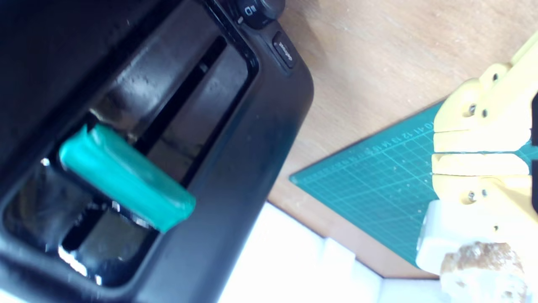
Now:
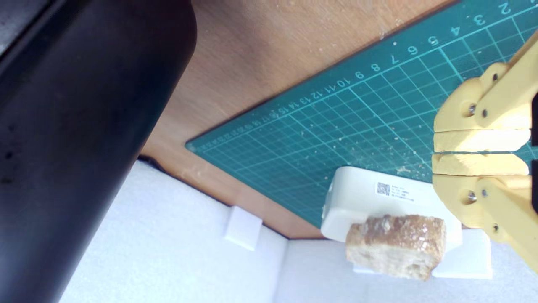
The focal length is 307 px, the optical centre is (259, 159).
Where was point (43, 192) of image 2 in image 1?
[238, 189]
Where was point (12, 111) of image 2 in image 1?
[229, 145]
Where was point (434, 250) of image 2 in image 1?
[520, 272]
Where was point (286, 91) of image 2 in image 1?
[380, 132]
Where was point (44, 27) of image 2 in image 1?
[242, 101]
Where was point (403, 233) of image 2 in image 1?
[492, 257]
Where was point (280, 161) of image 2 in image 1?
[374, 194]
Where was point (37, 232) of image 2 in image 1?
[234, 211]
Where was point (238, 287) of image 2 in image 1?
out of view
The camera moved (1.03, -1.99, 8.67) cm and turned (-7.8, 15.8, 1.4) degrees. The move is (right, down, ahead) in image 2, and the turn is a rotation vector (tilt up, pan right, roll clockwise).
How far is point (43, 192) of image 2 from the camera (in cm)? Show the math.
Same point in image 1: (238, 189)
Lens distortion: small
With the camera's turn undone = (238, 189) rotated by (7.8, -15.8, -1.4) degrees = (149, 149)
Disparity in x = 149 - 43 = 106 px
Pixels from centre = 149 - 259 = -110 px
Depth = (focal length × move right - pixels from centre × move ahead) / disparity = (307 × 1.03 - (-110) × 8.67) / 106 = (316.21 - (-953.7)) / 106 = 1269.91 / 106 = 12.0 cm
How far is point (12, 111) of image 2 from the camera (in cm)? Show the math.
Same point in image 1: (229, 145)
Lens distortion: small
With the camera's turn undone = (229, 145) rotated by (7.8, -15.8, -1.4) degrees = (136, 102)
Disparity in x = 136 - 12 = 124 px
Pixels from centre = 136 - 259 = -123 px
Depth = (focal length × move right - pixels from centre × move ahead) / disparity = (307 × 1.03 - (-123) × 8.67) / 124 = (316.21 - (-1066.41)) / 124 = 1382.62 / 124 = 11.2 cm
